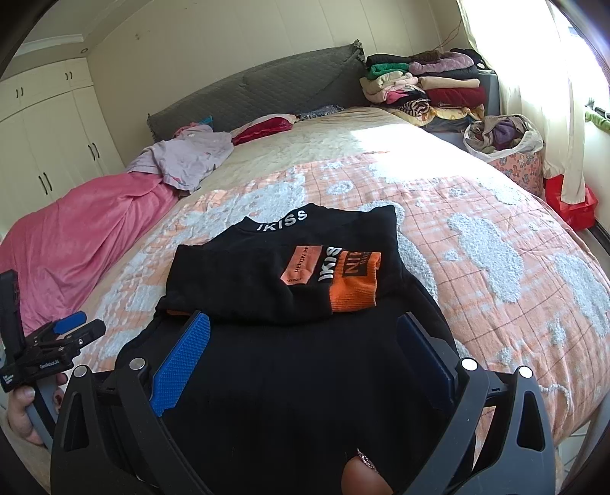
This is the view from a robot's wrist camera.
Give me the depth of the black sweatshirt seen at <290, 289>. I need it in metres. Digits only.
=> 0.276
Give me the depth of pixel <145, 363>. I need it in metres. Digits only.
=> 0.065
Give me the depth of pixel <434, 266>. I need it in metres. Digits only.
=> 0.254
